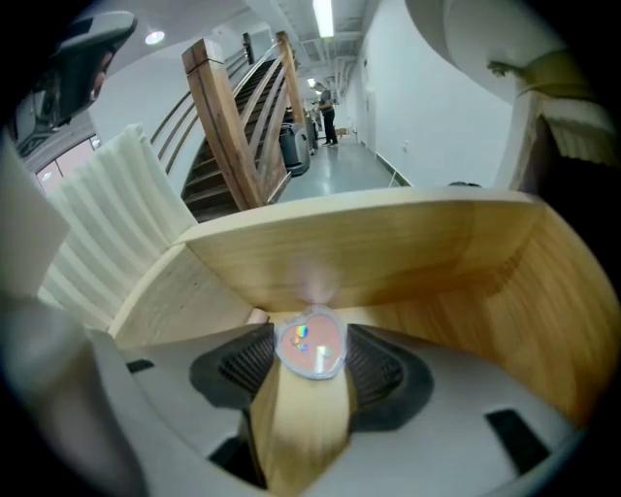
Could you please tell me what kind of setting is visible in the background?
An indoor hallway with a staircase
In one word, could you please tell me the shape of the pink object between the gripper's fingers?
Heart
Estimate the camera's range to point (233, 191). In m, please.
Around 0.85 metres
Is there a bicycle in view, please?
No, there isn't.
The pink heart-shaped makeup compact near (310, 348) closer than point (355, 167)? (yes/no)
Yes
